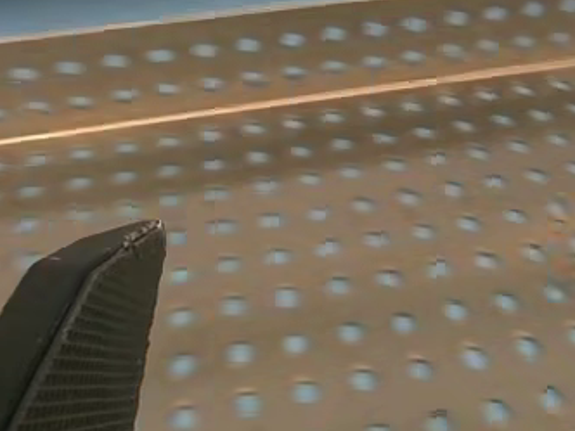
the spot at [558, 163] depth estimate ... 24.6 centimeters
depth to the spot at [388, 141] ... 25.3 centimeters
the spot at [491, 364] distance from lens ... 19.7 centimeters
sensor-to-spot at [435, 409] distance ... 18.9 centimeters
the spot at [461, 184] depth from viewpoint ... 24.0 centimeters
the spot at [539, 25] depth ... 26.6 centimeters
